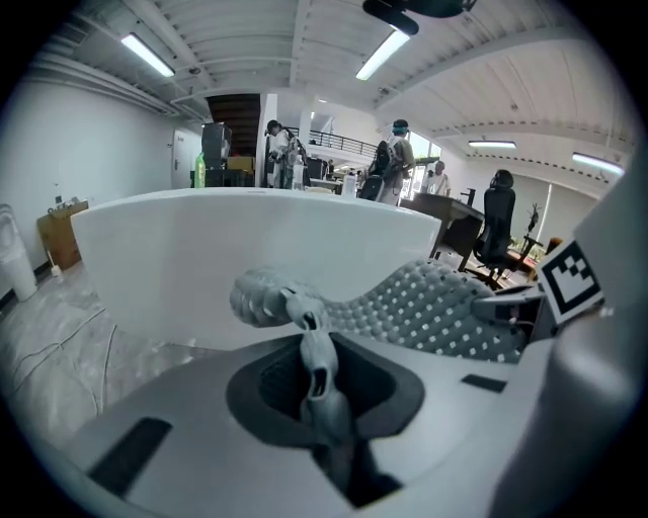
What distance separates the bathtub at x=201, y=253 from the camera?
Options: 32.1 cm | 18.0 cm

32.1 cm

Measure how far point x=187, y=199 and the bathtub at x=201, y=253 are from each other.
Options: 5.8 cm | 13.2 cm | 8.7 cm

13.2 cm

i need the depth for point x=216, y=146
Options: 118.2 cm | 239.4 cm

239.4 cm

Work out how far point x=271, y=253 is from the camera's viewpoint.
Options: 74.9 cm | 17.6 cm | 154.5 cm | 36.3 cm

36.3 cm

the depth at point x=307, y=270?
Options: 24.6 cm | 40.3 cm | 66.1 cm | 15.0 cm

40.3 cm

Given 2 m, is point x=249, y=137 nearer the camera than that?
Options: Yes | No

No

